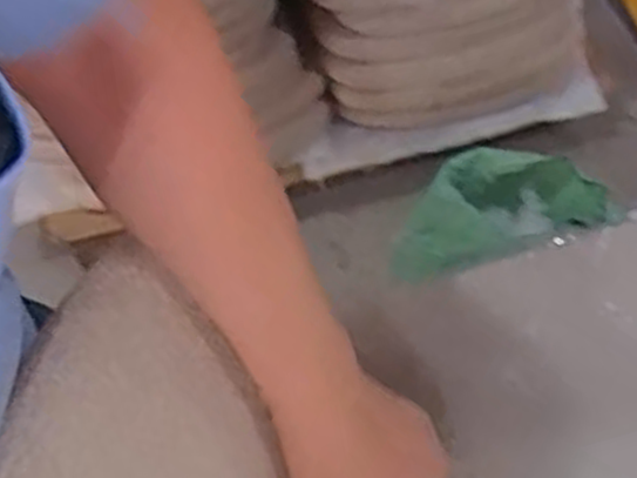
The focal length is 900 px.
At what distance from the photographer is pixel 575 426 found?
0.599 metres

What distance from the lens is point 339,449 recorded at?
1.670 feet

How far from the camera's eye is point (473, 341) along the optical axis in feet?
2.109

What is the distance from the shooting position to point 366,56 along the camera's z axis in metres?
1.432

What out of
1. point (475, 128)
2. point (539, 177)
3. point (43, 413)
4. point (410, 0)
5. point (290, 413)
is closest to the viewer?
point (43, 413)

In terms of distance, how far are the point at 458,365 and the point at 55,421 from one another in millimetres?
297

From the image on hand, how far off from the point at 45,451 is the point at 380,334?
27.6 centimetres

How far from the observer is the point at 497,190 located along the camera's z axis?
907 mm

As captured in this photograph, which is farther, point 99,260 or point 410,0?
point 410,0

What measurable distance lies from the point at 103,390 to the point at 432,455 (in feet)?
0.650

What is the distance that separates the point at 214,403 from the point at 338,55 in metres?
1.035

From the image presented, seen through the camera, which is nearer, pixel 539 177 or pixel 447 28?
pixel 539 177

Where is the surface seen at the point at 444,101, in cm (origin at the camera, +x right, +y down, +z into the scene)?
(21.2, -23.2, 150.1)

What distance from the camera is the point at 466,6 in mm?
1378

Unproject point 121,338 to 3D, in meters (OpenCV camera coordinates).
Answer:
(-0.098, 0.050, 0.466)

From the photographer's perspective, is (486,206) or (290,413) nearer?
(290,413)

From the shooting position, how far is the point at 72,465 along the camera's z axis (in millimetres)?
434

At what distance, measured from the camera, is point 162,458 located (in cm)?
46.4

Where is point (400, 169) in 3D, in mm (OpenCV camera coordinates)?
(147, -124, 1598)

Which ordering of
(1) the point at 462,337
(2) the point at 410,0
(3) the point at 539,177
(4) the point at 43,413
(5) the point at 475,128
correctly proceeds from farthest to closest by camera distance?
1. (5) the point at 475,128
2. (2) the point at 410,0
3. (3) the point at 539,177
4. (1) the point at 462,337
5. (4) the point at 43,413

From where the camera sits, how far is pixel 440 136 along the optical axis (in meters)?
1.552

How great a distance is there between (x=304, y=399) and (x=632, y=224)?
0.334 metres

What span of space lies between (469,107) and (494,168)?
64.1 centimetres
